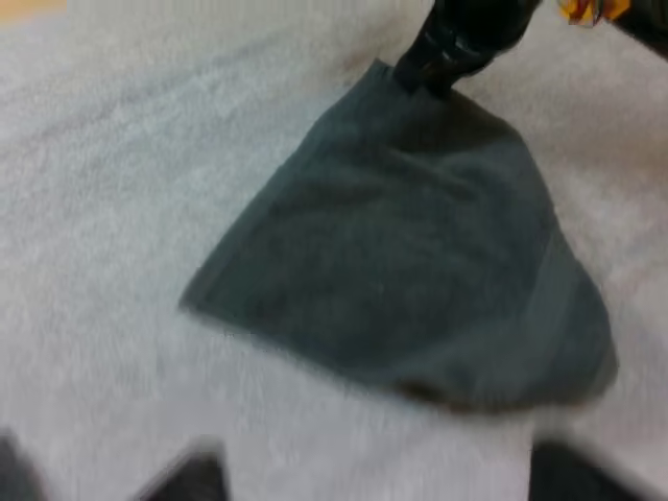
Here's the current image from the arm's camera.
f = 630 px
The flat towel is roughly 0.232 meters across.
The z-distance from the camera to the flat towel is 0.409 meters.
